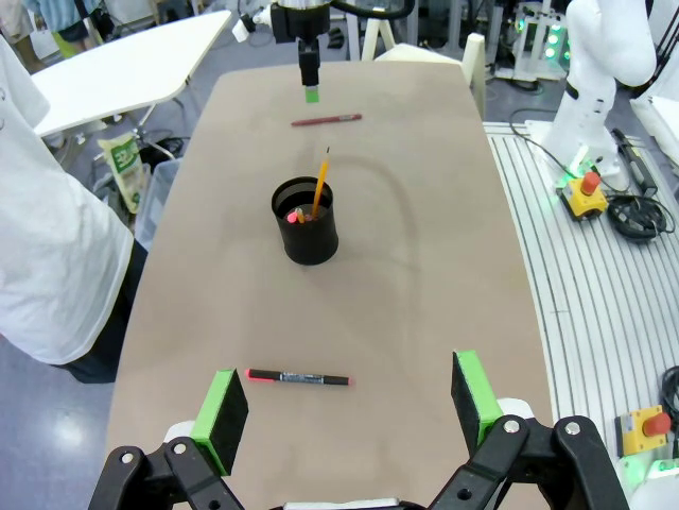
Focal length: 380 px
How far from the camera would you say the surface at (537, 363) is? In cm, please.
45.8
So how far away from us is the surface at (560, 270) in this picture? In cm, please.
67.7
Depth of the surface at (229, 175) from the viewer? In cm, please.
67.3
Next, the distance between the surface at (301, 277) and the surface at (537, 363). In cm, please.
35.1
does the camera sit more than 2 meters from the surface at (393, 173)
nope
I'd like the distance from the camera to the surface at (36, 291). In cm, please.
50.6
